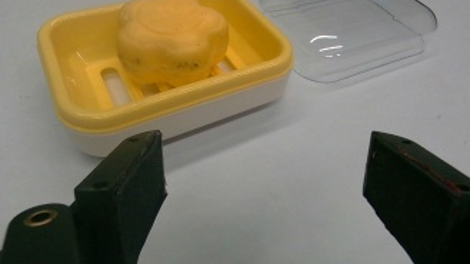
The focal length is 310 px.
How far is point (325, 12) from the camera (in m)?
0.276
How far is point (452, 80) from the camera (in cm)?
23.1
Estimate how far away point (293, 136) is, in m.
0.183
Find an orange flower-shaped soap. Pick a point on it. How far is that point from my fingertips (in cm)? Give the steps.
Where the fingertips would meet: at (263, 152), depth: about 11.2 cm
Orange flower-shaped soap: at (172, 39), depth: about 15.8 cm
Forward = object depth - fingertip depth = 15.8 - 11.2 = 4.6 cm
Right of the fingertips: about -4.2 cm
Down from the fingertips: about -5.5 cm
Total distance = sqrt(forward^2 + right^2 + down^2) = sqrt(4.6^2 + (-4.2)^2 + (-5.5)^2) = 8.3 cm
